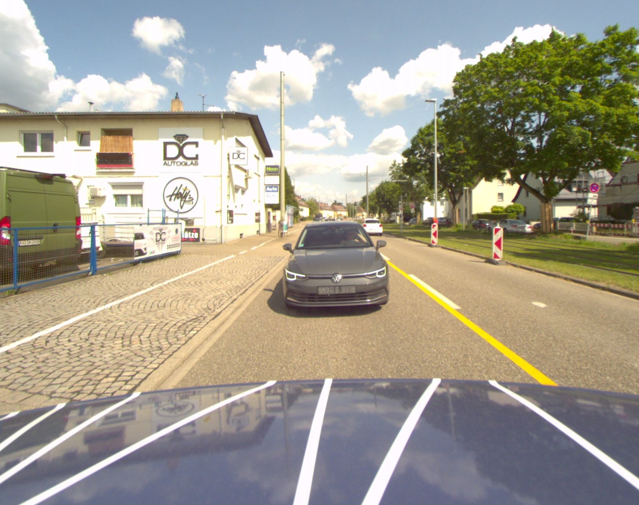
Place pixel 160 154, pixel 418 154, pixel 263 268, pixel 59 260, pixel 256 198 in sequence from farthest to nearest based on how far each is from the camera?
pixel 418 154
pixel 256 198
pixel 160 154
pixel 263 268
pixel 59 260

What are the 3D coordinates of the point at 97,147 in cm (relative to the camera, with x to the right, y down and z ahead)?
(-1239, -588, 1775)

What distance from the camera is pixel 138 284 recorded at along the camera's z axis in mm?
7916

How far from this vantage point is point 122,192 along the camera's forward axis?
18196 millimetres

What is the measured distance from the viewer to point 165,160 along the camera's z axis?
17515mm

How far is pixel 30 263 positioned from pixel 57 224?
1.98m

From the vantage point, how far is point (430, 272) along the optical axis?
9169mm

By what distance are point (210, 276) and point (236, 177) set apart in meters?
11.9

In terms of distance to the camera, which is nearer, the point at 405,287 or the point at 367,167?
the point at 405,287

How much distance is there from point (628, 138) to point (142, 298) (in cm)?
2933

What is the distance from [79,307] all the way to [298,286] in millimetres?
4203

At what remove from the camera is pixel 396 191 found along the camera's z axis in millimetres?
69398

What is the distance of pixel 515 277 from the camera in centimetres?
853

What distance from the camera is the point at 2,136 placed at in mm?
17919

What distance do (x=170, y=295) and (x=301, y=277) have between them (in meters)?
3.54

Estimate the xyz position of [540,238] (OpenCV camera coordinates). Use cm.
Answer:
(1459, -99, 2066)

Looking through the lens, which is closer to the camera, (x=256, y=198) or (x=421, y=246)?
(x=421, y=246)

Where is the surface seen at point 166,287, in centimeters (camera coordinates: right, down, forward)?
(-356, 77, 769)

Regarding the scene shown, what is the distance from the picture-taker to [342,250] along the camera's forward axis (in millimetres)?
6908

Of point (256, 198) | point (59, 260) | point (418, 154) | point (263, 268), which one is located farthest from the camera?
point (418, 154)

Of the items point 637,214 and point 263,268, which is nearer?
point 263,268

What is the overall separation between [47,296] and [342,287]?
630cm

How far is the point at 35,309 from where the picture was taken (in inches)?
234
